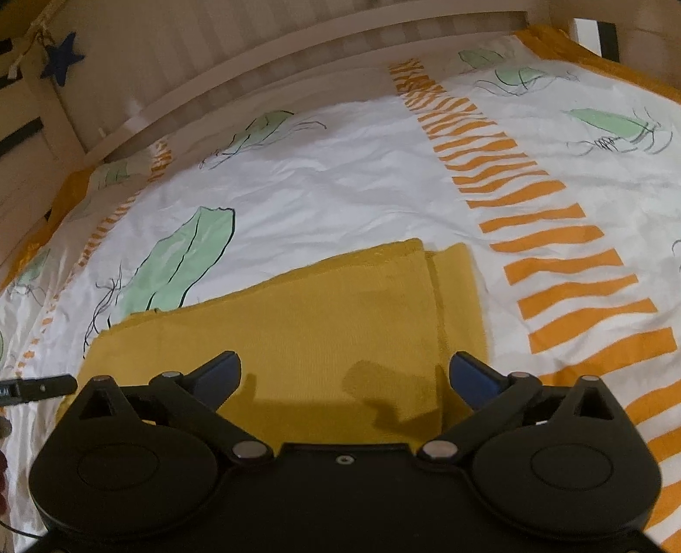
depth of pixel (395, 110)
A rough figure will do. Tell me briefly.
Looking through the camera, pixel (395, 110) is about 51 centimetres away.

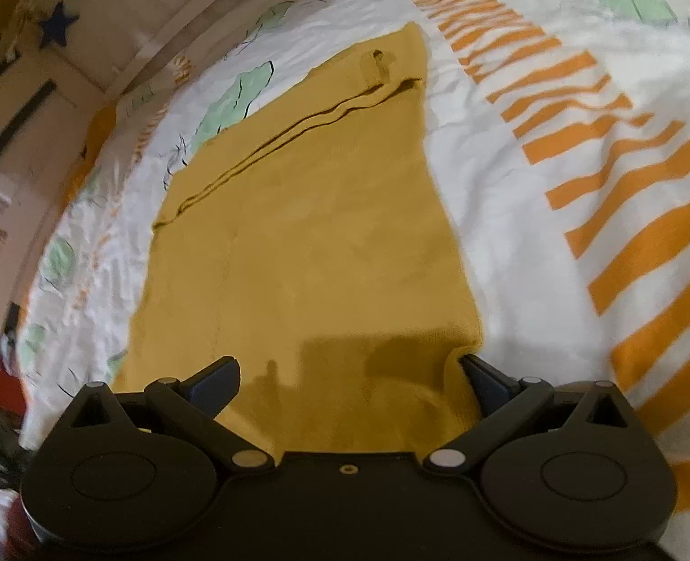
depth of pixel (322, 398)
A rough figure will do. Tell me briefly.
Looking through the camera, pixel (322, 398) is about 17 centimetres away.

